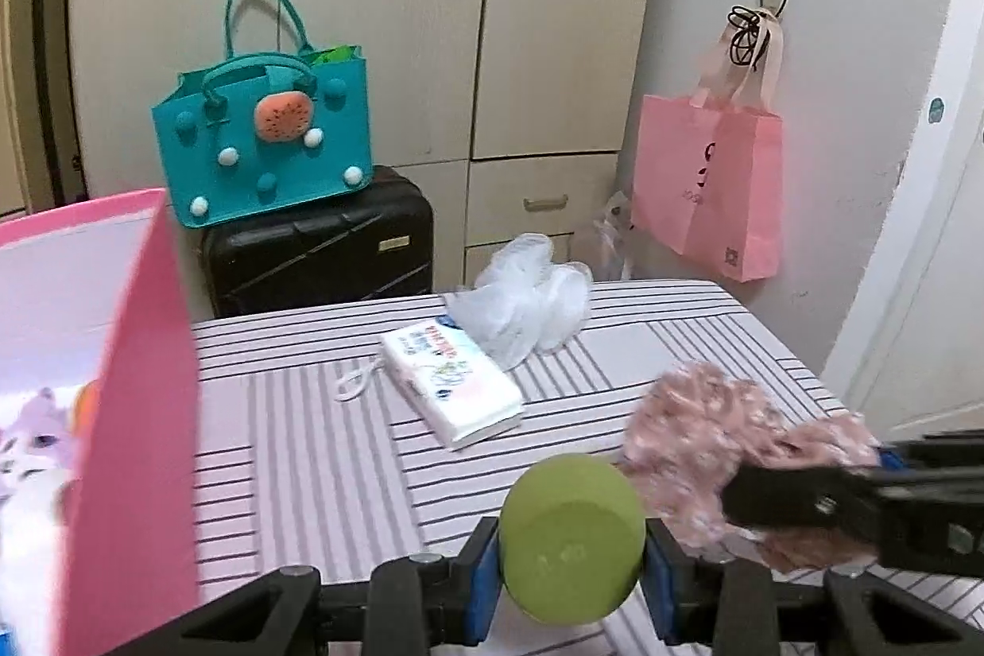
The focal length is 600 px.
Can I get the width of the green sponge ball seen at (570, 529)?
Options: 3.3 cm | 10.3 cm | 5.8 cm | 18.3 cm
Answer: 3.3 cm
Which of the pink box seen at (67, 296) and the green sponge ball seen at (570, 529) is the camera farther from?
Options: the pink box | the green sponge ball
Answer: the pink box
How far is the green sponge ball seen at (570, 529) located from the pink box seen at (67, 296)?
Options: 29.7 cm | 13.7 cm | 6.3 cm
Answer: 29.7 cm
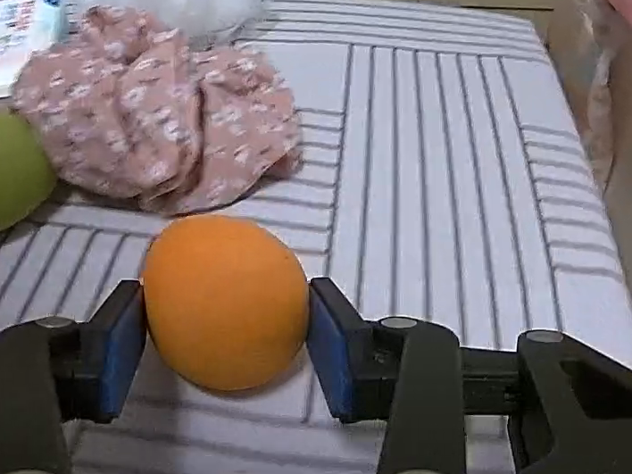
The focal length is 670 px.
Can I get the width of the pink floral cloth seen at (160, 121)?
Options: 5.4 cm | 10.4 cm
Answer: 5.4 cm
Which of the pink floral cloth seen at (160, 121) and the orange soft ball seen at (224, 291) is the camera farther from?
Options: the pink floral cloth | the orange soft ball
Answer: the pink floral cloth
How far is the pink floral cloth seen at (160, 121) located from the orange soft ball seen at (224, 291)?
Options: 7.7 cm | 4.1 cm
Answer: 7.7 cm
